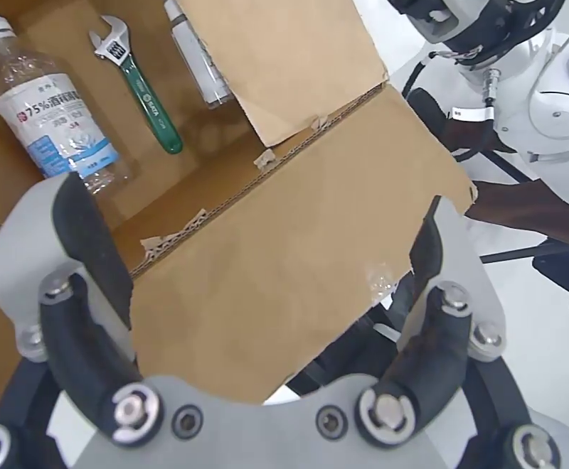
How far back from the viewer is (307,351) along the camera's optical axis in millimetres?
242

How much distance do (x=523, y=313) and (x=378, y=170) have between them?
6.116 feet

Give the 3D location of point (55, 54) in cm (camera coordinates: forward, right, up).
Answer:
(29.7, -22.7, 17.6)

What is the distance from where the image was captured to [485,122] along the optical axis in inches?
11.03

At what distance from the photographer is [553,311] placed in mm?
1814

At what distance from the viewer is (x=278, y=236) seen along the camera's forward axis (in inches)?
9.74

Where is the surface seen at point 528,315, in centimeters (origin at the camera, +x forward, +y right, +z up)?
(174.4, 118.3, -39.1)

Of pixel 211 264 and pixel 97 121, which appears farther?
pixel 97 121

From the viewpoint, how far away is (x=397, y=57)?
1.505 feet

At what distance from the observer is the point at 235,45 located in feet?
0.820

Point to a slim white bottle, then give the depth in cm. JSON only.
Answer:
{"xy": [192, 56], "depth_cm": 31.9}

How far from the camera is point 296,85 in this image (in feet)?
0.882

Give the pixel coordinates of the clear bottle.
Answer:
(49,110)

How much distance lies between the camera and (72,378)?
7.0 centimetres

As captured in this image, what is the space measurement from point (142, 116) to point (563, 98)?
0.398 m

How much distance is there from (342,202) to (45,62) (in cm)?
28.5

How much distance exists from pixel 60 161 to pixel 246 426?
299 mm

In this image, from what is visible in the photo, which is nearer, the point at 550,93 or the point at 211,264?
the point at 211,264

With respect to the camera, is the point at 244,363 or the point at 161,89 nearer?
the point at 244,363
